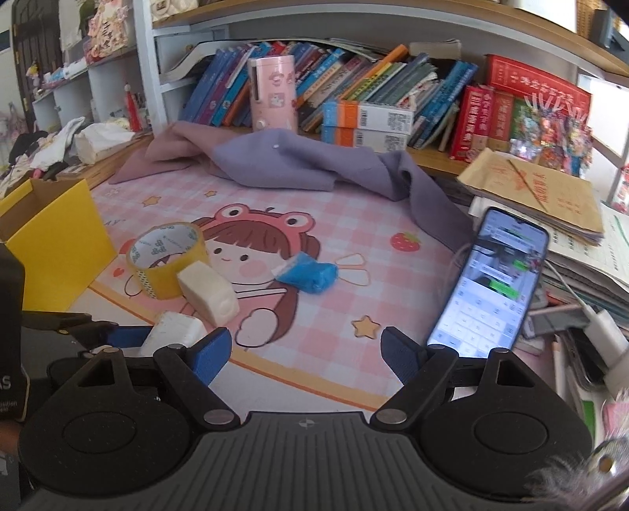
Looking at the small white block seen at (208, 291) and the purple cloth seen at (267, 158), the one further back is the purple cloth.
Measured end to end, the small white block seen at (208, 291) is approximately 6 centimeters.
